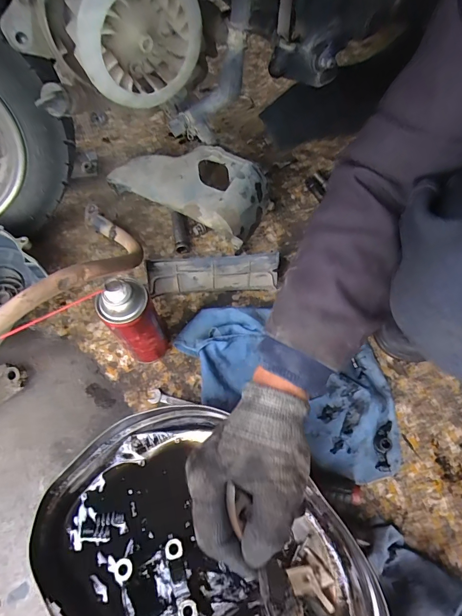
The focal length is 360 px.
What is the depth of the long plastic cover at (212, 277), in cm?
57.0
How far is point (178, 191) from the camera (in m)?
0.554
